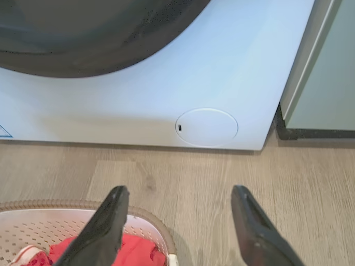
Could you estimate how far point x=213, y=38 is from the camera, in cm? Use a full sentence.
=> Looking through the camera, point x=213, y=38 is about 32.0 centimeters away.
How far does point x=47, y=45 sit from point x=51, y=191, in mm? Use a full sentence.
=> The estimated distance from point x=47, y=45 to point x=51, y=191 is 322 millimeters.
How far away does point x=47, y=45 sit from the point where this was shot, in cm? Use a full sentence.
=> The distance from the camera to point x=47, y=45 is 31.5 centimeters.
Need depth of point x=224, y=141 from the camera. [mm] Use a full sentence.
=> Relative to the camera, point x=224, y=141 sits at a depth of 498 millimeters.
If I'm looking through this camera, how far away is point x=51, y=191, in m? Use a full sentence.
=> The depth of point x=51, y=191 is 0.517 meters.
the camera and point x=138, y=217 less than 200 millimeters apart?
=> Nope
